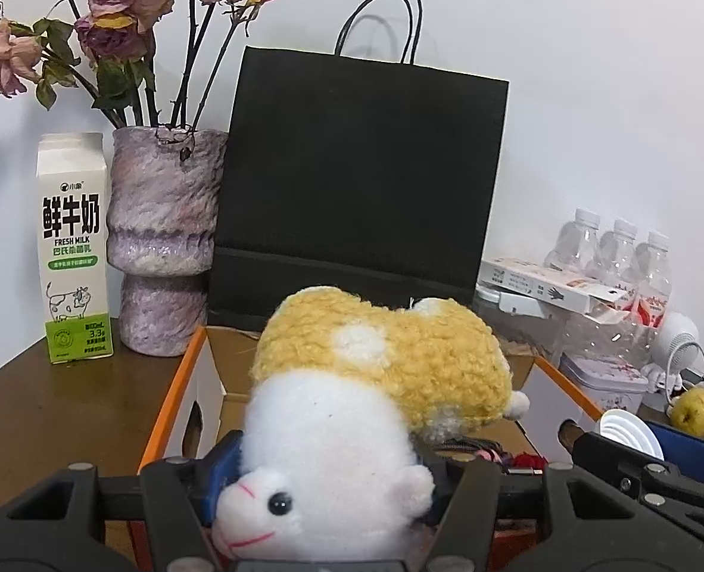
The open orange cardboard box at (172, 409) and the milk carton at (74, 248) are 24 cm apart.
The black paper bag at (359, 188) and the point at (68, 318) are 31 cm apart.
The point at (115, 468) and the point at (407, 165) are 35 cm apart.
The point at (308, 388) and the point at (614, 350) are 52 cm apart.
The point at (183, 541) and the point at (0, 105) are 71 cm apart.
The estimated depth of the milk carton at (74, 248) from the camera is 37 cm.
